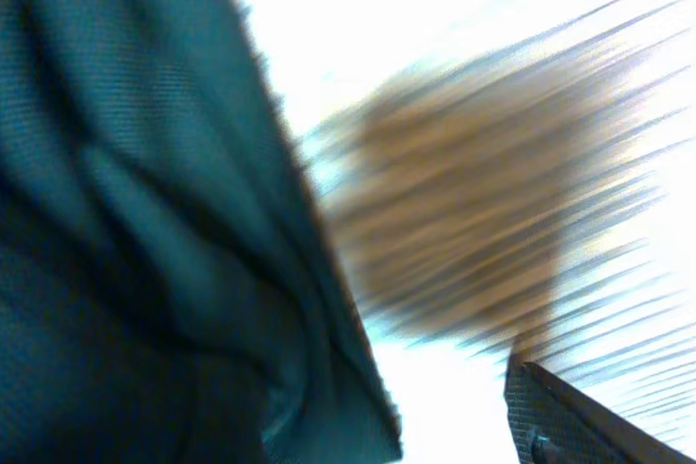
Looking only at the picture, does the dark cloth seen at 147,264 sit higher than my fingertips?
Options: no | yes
yes

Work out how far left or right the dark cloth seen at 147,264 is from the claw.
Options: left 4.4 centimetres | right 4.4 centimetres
left 4.4 centimetres

